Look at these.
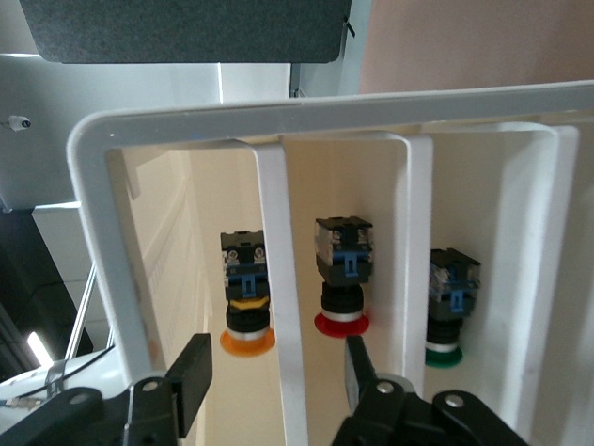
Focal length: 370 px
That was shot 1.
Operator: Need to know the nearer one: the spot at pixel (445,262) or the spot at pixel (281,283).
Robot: The spot at pixel (281,283).
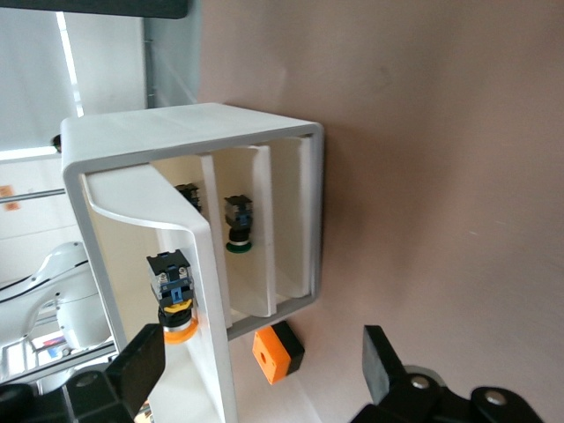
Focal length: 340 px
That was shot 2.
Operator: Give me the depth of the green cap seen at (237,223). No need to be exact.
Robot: Around 47 centimetres.
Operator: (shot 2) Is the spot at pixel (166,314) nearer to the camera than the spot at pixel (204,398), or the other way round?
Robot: The spot at pixel (166,314).
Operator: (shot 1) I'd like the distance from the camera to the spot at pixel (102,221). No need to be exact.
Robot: Around 13 centimetres.
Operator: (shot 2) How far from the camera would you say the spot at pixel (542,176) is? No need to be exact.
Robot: Around 25 centimetres.
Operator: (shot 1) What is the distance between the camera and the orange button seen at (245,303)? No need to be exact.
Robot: Around 21 centimetres.
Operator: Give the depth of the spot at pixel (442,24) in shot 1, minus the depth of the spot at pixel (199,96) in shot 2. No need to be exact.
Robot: -42 centimetres.
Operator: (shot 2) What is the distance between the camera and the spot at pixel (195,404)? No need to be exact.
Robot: Around 37 centimetres.
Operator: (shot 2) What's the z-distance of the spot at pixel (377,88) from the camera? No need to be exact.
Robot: Around 36 centimetres.
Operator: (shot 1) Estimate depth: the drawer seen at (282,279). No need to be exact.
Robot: Around 16 centimetres.
